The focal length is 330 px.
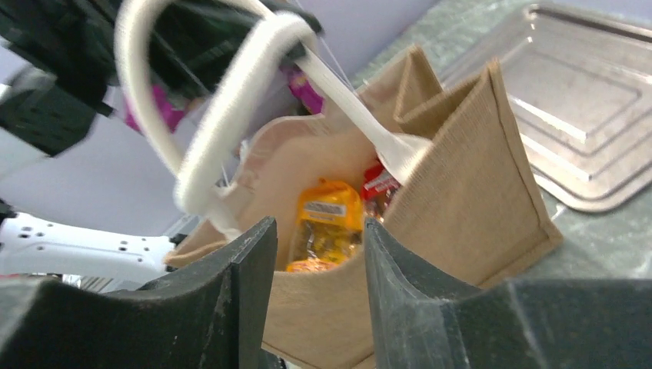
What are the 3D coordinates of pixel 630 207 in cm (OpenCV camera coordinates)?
(32.8, 2.7, 36.3)

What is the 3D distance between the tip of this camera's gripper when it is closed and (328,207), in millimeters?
231

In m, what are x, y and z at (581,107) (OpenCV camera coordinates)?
(0.338, -0.102, 0.447)

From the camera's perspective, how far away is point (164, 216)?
31.85 inches

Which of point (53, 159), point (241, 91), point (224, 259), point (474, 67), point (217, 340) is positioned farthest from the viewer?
point (53, 159)

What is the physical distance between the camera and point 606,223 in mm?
367

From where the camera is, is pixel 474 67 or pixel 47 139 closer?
pixel 47 139

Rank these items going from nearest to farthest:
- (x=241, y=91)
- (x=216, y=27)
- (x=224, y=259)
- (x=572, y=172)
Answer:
1. (x=224, y=259)
2. (x=241, y=91)
3. (x=216, y=27)
4. (x=572, y=172)

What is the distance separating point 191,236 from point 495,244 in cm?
30.1

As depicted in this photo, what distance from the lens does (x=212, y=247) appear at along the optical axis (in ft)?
1.029

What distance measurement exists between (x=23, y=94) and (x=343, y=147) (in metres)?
0.273

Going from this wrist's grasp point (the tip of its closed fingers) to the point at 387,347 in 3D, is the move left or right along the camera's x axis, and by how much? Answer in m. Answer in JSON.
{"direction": "right", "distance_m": 0.019}

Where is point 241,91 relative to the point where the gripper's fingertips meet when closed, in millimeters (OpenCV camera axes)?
(-39, -64, 17)

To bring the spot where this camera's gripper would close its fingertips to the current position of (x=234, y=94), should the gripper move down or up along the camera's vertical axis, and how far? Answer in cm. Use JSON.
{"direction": "up", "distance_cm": 6.3}

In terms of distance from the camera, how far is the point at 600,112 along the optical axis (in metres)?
0.431

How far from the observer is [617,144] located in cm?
40.2

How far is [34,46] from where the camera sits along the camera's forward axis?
0.241 meters

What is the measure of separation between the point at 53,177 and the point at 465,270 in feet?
2.526

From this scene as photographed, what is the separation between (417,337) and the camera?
0.181 ft

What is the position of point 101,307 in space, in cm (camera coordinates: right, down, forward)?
(-2.8, 1.5, 4.0)

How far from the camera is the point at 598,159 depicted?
403 millimetres

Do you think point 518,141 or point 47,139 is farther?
point 47,139

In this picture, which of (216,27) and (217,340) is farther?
(216,27)

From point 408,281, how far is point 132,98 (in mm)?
183

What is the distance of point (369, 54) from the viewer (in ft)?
2.510

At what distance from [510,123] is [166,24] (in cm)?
23.6
